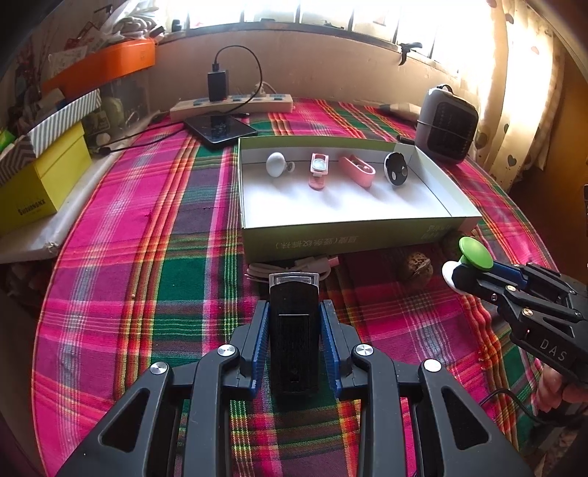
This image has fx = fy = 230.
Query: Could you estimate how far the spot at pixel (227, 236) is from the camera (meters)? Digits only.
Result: 0.181
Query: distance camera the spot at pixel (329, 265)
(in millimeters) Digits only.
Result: 158
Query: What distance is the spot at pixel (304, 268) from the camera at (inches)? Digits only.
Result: 6.1
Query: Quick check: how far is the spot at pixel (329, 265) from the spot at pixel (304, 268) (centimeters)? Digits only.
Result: 1.8
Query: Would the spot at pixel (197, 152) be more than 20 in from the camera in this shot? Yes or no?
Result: no
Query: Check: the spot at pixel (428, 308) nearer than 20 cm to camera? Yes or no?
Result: yes
